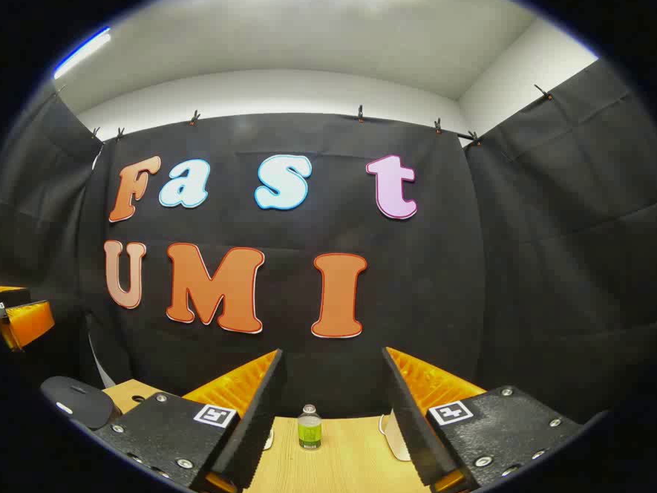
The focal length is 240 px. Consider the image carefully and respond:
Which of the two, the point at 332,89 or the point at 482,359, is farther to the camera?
the point at 332,89

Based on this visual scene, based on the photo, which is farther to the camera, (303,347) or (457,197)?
(457,197)

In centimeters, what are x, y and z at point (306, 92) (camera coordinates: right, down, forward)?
(-16.7, -132.7, 145.5)

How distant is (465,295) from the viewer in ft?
2.533

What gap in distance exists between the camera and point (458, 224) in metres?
0.859

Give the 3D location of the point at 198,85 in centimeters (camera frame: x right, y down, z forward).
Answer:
(-101.0, -140.6, 122.0)

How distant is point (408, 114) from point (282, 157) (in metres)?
1.414

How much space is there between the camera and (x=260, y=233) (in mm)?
755

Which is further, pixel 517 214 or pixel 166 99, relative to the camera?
pixel 166 99

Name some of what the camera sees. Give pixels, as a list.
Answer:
- small green-labelled bottle (309, 427)
- wooden table (344, 470)

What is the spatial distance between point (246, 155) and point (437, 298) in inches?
36.36

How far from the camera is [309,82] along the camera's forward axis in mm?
1474

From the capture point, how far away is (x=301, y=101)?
4.701 ft

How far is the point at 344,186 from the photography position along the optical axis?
840 millimetres

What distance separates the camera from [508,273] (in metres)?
0.701

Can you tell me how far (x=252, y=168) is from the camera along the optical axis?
803 mm

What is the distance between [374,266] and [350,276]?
0.291ft

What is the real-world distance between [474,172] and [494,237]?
0.430 metres
